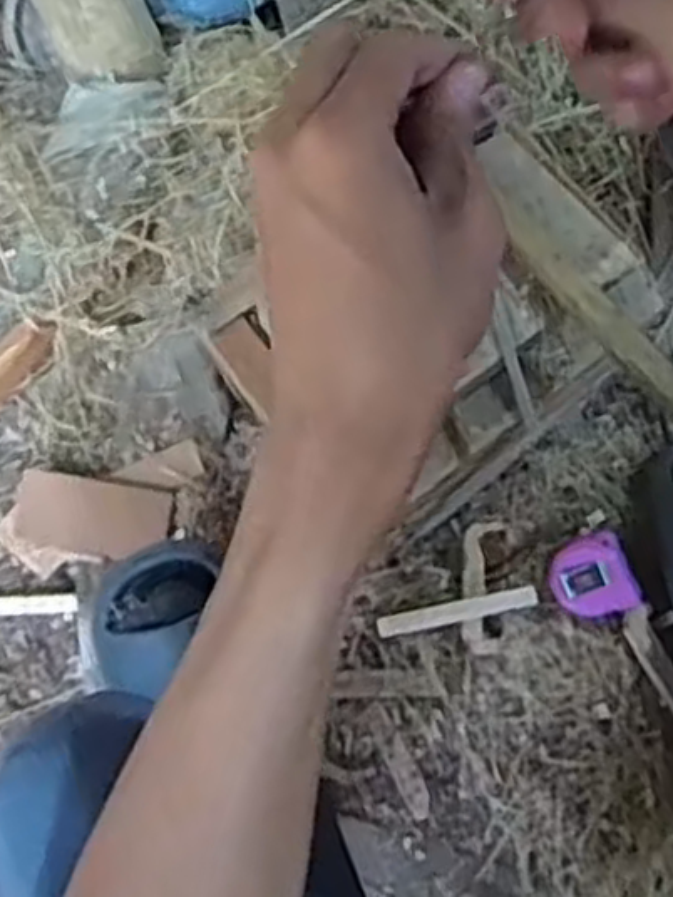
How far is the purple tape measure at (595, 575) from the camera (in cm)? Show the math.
Opposite edges: (583, 534), (619, 616)
True size ~ 6.5 cm
Apparent size = sqrt((619 - 583)**2 + (616 - 534)**2) = 90 px
Focal length ~ 1140 px
Distance = focal length * true size / apparent size = 1140 * 6.5 / 90 = 82.3 cm
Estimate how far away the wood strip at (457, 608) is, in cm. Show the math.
Opposite edges: (377, 631), (538, 593)
True size ~ 12.1 cm
Apparent size = sqrt((538 - 377)**2 + (631 - 593)**2) = 165 px
Distance = focal length * true size / apparent size = 1140 * 12.1 / 165 = 83.6 cm
